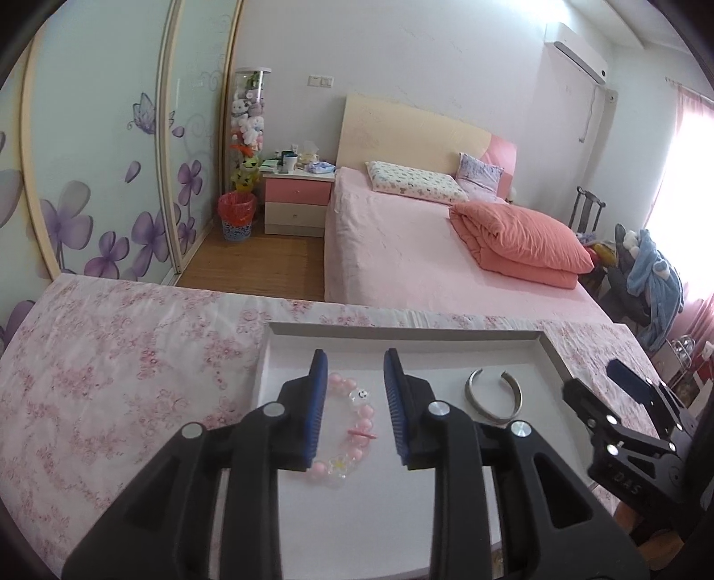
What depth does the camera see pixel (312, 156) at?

1728 mm

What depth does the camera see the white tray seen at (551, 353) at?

270 mm

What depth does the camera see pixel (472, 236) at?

1230 mm

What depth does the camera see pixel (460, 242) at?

1264 mm

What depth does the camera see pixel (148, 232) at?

1007 mm

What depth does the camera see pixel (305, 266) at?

1626 mm

